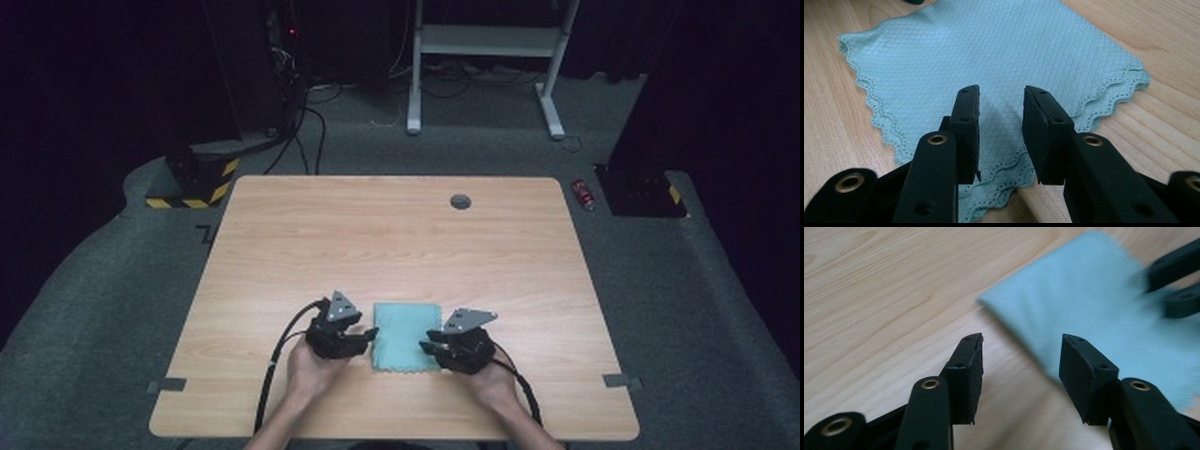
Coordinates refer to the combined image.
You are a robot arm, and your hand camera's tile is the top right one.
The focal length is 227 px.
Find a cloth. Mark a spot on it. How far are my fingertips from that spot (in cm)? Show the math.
Where the fingertips would meet: at (1001, 111), depth ≈ 11.2 cm
Cloth: at (992, 62), depth ≈ 13.5 cm
Ahead = object depth - fingertip depth = 13.5 - 11.2 = 2.3 cm
Right of the fingertips ≈ -0.3 cm
Down from the fingertips ≈ -2.8 cm
Straight-line distance = sqrt(ahead^2 + right^2 + down^2) = sqrt(2.3^2 + (-0.3)^2 + (-2.8)^2) = 3.6 cm
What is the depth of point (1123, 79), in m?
0.120
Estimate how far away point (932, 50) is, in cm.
14.2
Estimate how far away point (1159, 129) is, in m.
0.109
